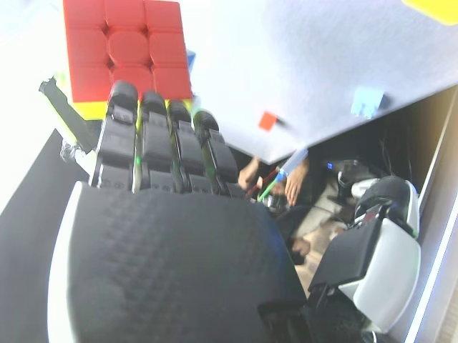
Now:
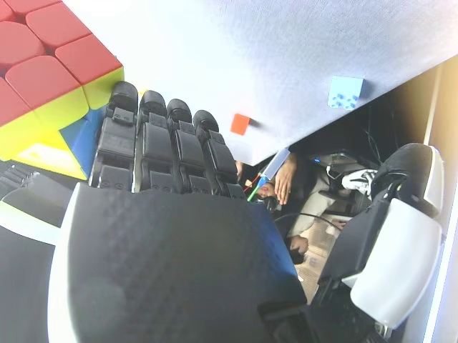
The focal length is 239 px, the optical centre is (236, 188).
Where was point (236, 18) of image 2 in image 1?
[284, 31]
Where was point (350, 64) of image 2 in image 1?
[374, 79]
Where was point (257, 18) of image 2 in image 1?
[302, 34]
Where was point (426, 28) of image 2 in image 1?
[440, 57]
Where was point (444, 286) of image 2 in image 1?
[436, 283]
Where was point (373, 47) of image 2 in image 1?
[396, 67]
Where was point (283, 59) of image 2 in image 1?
[317, 69]
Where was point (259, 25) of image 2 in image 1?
[303, 39]
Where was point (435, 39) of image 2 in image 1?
[446, 67]
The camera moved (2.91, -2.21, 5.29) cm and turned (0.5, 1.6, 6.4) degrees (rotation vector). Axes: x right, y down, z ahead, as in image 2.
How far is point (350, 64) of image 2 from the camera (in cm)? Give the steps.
In image 1: (374, 79)
Lens distortion: small
Without the rotation = (374, 79) rotated by (-0.5, -1.6, -6.4) degrees = (352, 69)
Parallax in y = 69 − 64 = 5 px, too small to triangulate
Depth ≈ 25.1 cm
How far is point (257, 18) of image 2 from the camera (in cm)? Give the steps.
In image 1: (302, 34)
Lens distortion: small
Without the rotation = (302, 34) rotated by (-0.5, -1.6, -6.4) degrees = (277, 32)
Parallax in x = 277 − 257 = 20 px
Pixels from centre = 277 − 236 = 41 px
Depth = (focal length × move right − pixels from centre × move ahead) ÷ parallax = (239 × 2.91 − 41 × 5.29) ÷ 20 = (695.49 − 216.89) ÷ 20 = 478.6 ÷ 20 = 23.9 cm
